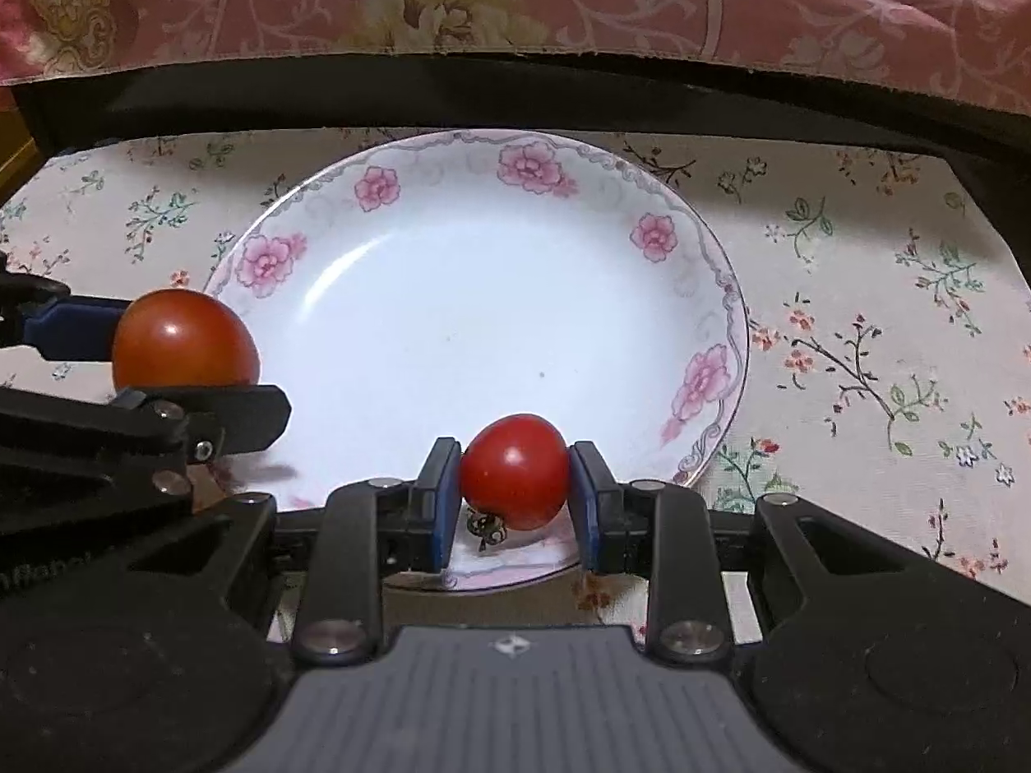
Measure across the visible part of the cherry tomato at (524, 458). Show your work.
Real size ≈ 2.5 cm
Edges: (494, 516), (545, 419)
Apparent size = sqrt((545 - 494)^2 + (516 - 419)^2) = 110 px
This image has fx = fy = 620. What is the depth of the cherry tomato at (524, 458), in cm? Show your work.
Depth = focal length * real size / apparent size = 620 * 2.5 / 110 = 14.1 cm
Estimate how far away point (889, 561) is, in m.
0.07
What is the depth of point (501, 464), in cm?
13.2
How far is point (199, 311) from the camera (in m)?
0.14
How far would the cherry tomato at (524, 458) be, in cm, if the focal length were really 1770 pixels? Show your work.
Depth = focal length * real size / apparent size = 1770 * 2.5 / 110 = 40.2 cm
